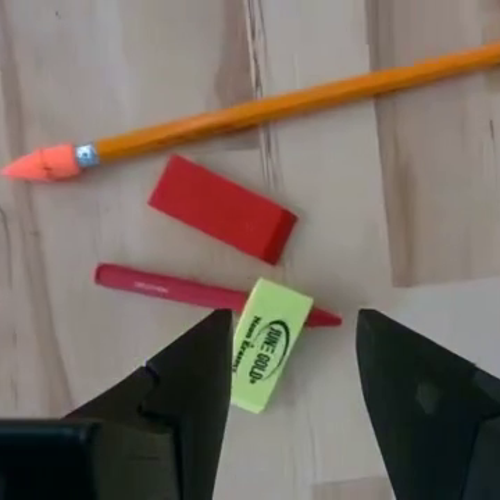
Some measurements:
**Tallying items from right to left across the image, does the red crayon near (161, 288) get tallied before the yellow-green eraser near (268, 364)?**
no

**If a vertical line is drawn on the image halfway between the red crayon near (161, 288) and the yellow-green eraser near (268, 364), is the red crayon near (161, 288) to its left or right?**
left

**If pixel rows were numbered from the bottom of the photo upward, which of the red crayon near (161, 288) or the red eraser near (221, 209) would sit on a higher-numbered row?**
the red eraser

